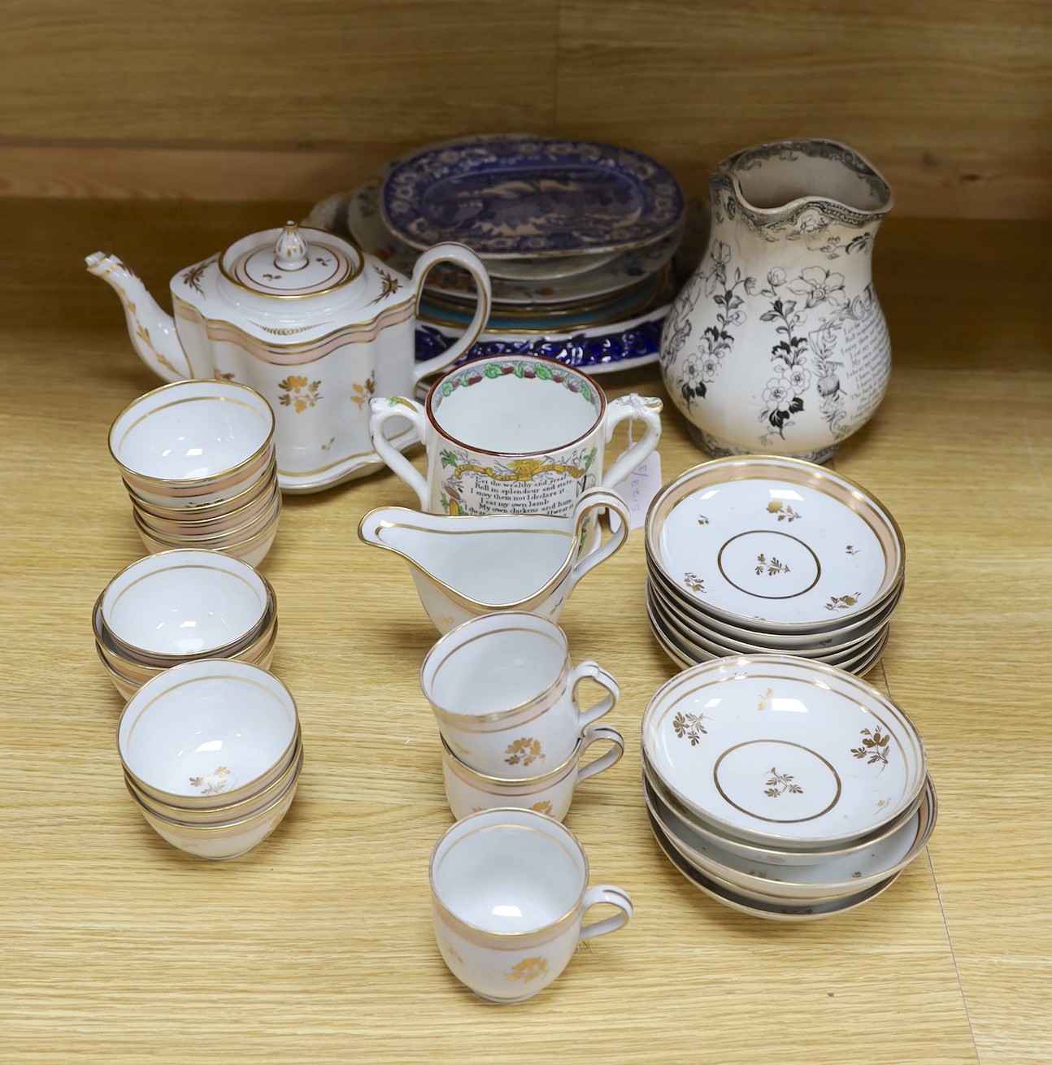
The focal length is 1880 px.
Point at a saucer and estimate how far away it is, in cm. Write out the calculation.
Pixel: (801, 875)
Edges: (681, 856), (916, 856)
Size in the image = 916 - 681 = 235 px
True size ≈ 11.7 cm
Distance from the camera = focal length * true size / size in the image = 1880 * 11.7 / 235 = 93.6 cm
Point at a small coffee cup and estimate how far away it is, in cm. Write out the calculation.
Pixel: (515, 901)
Edges: (504, 810), (525, 999)
Size in the image = sqrt((525 - 504)^2 + (999 - 810)^2) = 190 px
True size ≈ 9.4 cm
Distance from the camera = focal length * true size / size in the image = 1880 * 9.4 / 190 = 93.0 cm
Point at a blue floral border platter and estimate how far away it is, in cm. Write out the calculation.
Pixel: (532, 198)
Edges: (380, 196), (683, 200)
Size in the image = sqrt((683 - 380)^2 + (200 - 196)^2) = 303 px
True size ≈ 20.6 cm
Distance from the camera = focal length * true size / size in the image = 1880 * 20.6 / 303 = 127.8 cm
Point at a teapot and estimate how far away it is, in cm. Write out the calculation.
Pixel: (299, 336)
Edges: (89, 270), (453, 362)
Size in the image = sqrt((453 - 89)^2 + (362 - 270)^2) = 375 px
True size ≈ 22.6 cm
Distance from the camera = focal length * true size / size in the image = 1880 * 22.6 / 375 = 113.3 cm
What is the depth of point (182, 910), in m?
0.949
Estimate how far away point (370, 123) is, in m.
1.388
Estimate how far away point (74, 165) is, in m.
1.402
